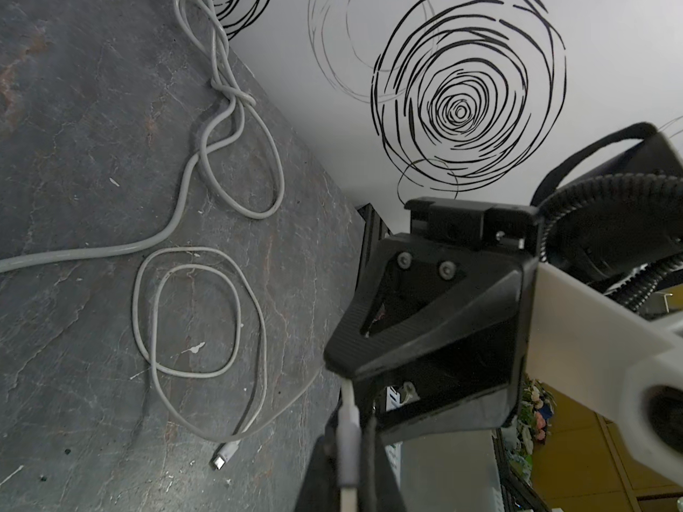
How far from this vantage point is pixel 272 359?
37.9 cm

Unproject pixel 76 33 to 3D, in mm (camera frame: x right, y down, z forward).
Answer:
(-247, -195, 337)

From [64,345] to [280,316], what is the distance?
0.205 meters

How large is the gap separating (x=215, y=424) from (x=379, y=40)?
1.801 feet

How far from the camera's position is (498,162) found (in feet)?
2.154

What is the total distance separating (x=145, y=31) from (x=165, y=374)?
362mm

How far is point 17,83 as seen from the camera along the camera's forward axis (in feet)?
0.910

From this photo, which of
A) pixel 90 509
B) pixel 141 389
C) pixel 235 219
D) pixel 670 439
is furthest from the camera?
pixel 235 219

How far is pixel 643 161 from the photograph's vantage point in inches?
6.88

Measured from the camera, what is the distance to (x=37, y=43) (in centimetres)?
30.2

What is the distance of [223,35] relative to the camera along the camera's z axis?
448 mm

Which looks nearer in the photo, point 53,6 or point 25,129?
point 25,129

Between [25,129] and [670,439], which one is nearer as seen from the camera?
[670,439]

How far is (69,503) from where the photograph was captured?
0.215m

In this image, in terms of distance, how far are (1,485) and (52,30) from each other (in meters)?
0.332

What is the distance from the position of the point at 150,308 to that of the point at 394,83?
50.0cm

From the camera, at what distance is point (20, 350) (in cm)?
22.2

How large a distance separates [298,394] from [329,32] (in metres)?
0.508

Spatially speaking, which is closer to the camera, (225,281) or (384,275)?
(384,275)

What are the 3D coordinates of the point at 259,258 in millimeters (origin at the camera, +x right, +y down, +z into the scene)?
(-94, 2, 421)

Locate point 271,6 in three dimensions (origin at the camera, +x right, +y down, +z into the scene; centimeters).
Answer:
(-10.9, -36.8, 56.1)

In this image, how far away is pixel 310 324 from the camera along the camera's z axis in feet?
1.476

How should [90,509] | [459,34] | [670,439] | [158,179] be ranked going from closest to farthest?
[670,439] → [90,509] → [158,179] → [459,34]
